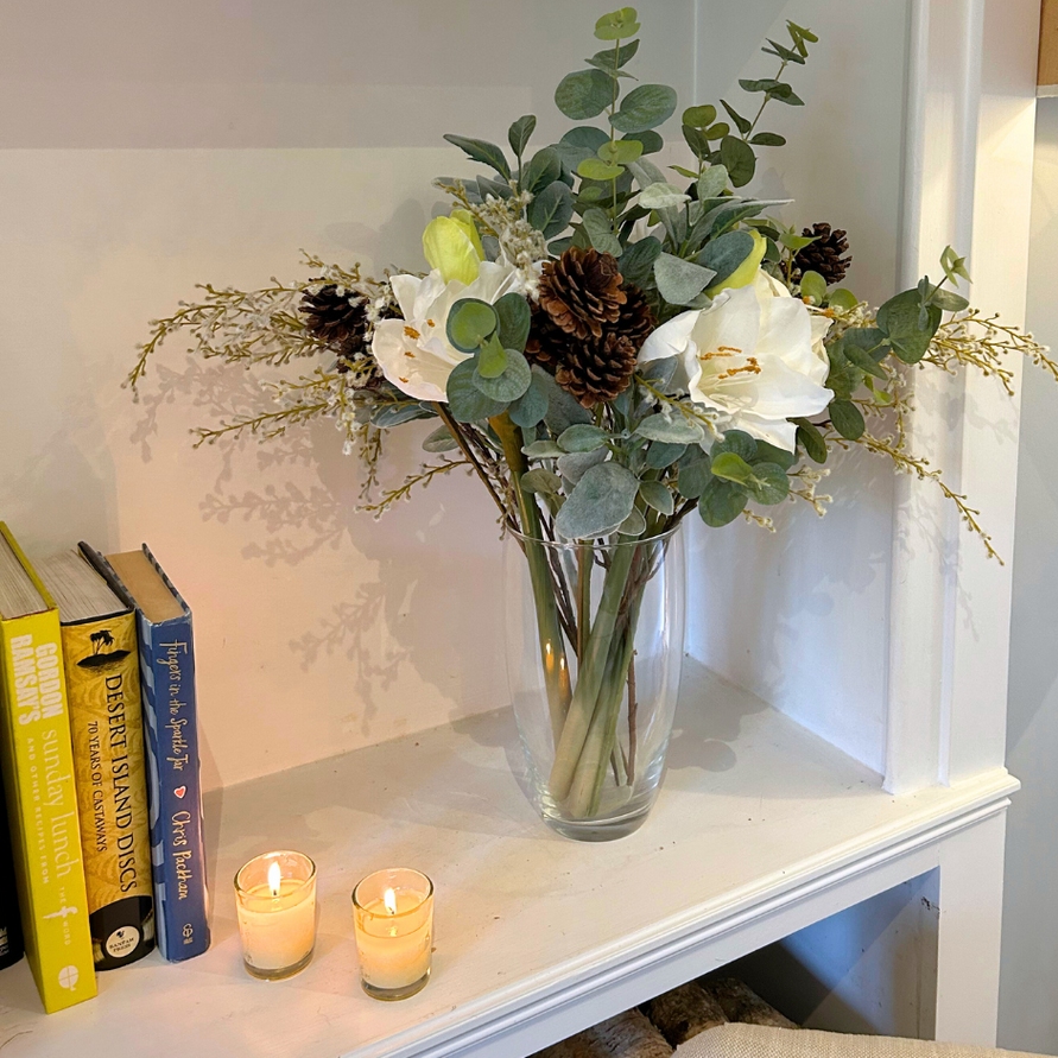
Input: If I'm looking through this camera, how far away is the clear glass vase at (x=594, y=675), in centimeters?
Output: 116.7
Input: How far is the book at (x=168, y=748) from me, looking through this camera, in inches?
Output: 42.1
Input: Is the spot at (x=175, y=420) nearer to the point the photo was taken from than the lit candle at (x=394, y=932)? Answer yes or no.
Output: No.
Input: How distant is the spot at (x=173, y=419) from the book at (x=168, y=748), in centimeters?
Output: 25.6
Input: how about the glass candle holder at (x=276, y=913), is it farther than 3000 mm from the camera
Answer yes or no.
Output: No.
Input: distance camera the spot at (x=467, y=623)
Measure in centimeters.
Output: 138.8
